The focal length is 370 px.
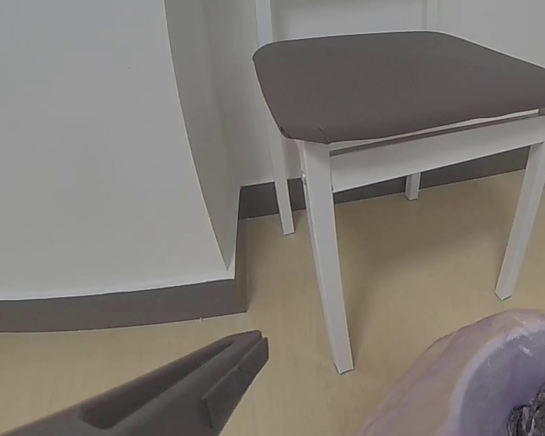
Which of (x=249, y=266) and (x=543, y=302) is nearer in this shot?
(x=543, y=302)

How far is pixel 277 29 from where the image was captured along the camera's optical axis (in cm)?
67.9

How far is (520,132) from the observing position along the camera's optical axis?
1.250 feet

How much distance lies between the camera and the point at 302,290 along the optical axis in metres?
0.73

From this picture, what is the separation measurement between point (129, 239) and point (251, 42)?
1.371 ft

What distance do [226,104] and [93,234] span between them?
35.8 centimetres

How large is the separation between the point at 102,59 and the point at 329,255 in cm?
36.8

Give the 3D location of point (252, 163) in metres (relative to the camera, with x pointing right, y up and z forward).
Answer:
(-0.047, 0.121, 0.852)

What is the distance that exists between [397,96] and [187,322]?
0.57 meters

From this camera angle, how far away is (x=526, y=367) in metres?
0.30

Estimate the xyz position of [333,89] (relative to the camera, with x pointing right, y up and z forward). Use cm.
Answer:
(5.8, 13.3, 36.8)

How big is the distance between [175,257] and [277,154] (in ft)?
0.89

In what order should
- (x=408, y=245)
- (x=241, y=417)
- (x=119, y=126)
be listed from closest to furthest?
(x=119, y=126), (x=241, y=417), (x=408, y=245)

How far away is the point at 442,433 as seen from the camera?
0.873 ft

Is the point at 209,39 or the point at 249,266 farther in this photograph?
the point at 249,266

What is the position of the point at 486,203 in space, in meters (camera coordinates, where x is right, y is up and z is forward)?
(0.535, 0.025, 0.825)

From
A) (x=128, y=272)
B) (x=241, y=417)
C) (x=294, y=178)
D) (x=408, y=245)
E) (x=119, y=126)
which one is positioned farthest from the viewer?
(x=294, y=178)

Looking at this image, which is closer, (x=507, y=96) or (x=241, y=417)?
(x=507, y=96)

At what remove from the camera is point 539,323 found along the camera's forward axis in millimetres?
301

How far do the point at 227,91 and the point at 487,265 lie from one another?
0.65 meters

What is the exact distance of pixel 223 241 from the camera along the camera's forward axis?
0.66 m

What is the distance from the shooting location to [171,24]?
17.55 inches

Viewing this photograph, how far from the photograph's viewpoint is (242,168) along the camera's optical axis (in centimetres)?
86.1
